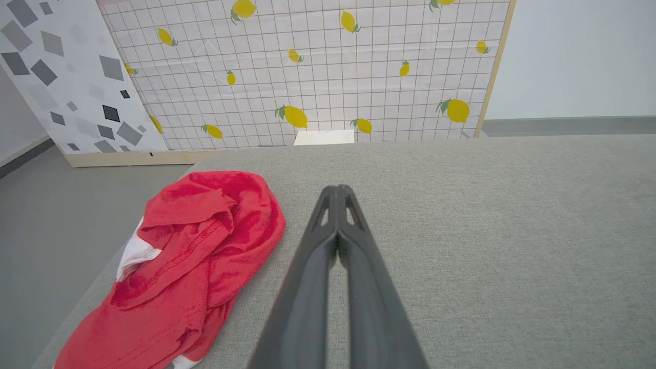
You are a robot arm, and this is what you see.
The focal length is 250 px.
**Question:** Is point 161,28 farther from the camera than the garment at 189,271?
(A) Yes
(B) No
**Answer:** A

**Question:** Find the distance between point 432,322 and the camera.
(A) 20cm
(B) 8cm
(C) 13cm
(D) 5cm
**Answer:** A

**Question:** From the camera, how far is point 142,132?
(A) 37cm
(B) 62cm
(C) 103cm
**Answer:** C

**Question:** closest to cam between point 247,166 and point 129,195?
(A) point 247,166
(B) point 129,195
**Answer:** A

